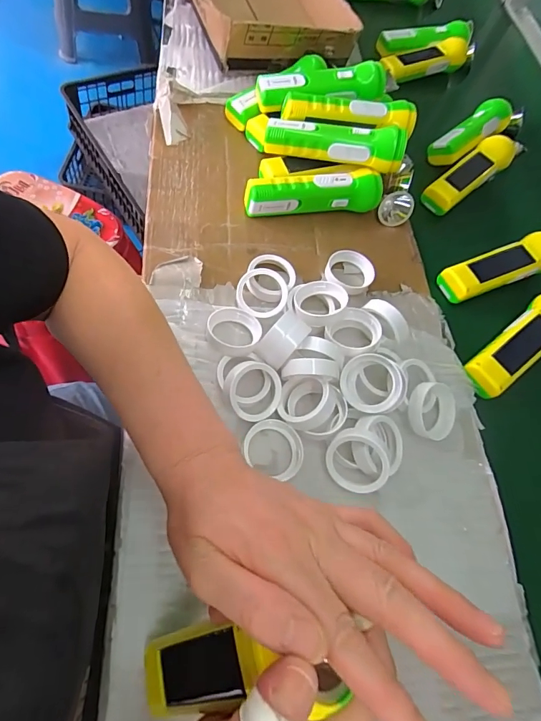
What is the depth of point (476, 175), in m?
0.525
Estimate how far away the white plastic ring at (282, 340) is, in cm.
38.3
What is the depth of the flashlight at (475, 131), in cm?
57.2
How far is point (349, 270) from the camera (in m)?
0.462
